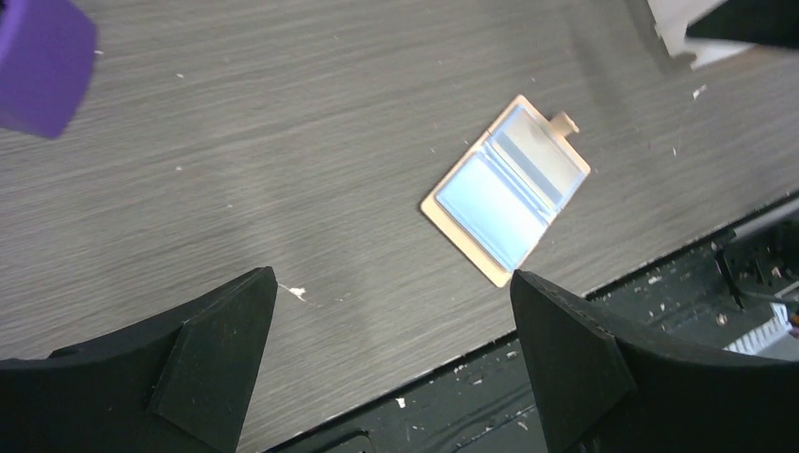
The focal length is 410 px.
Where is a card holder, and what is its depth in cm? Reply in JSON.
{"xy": [506, 187], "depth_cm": 36.9}
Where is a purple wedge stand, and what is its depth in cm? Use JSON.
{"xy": [42, 61], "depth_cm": 25.0}
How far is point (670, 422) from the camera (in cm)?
6.4
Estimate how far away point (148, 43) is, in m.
0.307
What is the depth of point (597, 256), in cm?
39.7
